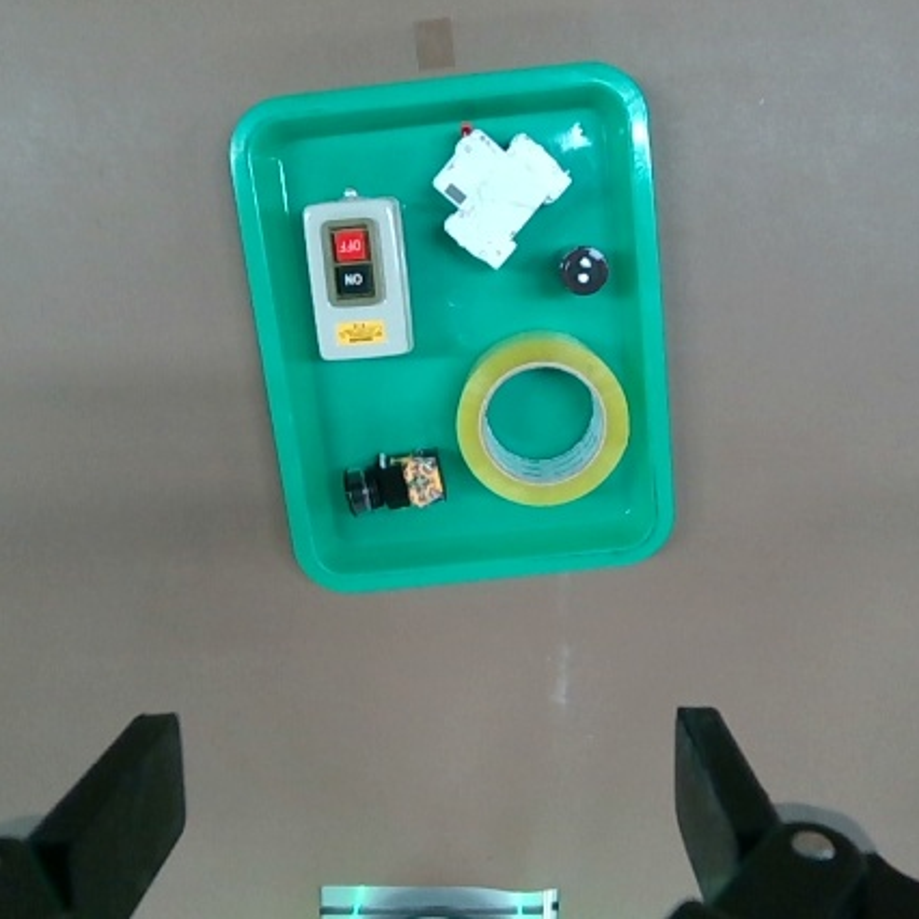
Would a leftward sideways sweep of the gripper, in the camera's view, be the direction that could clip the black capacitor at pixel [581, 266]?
no
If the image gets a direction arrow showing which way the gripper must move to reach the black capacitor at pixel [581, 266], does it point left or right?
right
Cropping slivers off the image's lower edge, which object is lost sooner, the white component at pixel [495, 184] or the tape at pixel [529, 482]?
the tape
